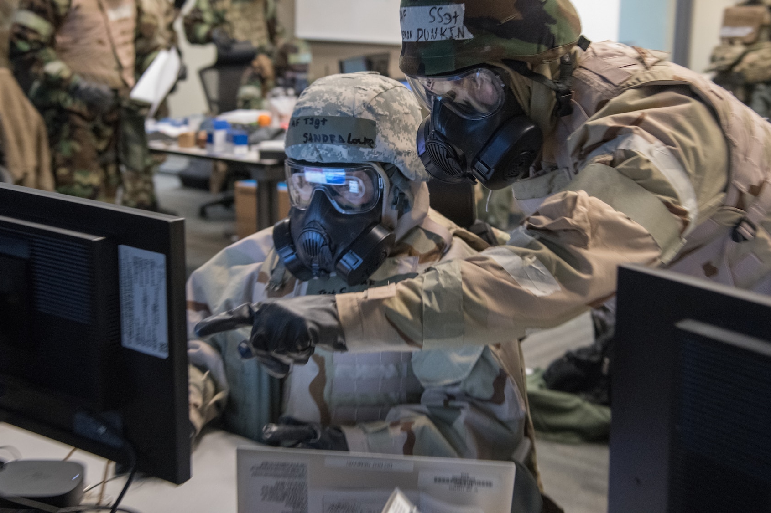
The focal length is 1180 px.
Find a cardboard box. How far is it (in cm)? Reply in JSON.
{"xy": [250, 206], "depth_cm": 432.6}
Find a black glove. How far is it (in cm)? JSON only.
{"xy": [282, 329], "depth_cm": 170.1}
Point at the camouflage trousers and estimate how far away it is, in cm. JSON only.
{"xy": [101, 155], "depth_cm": 436.7}
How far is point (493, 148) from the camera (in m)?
1.932
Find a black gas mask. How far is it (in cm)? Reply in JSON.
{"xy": [474, 128], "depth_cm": 194.5}
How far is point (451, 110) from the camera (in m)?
1.966
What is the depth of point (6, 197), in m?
1.743
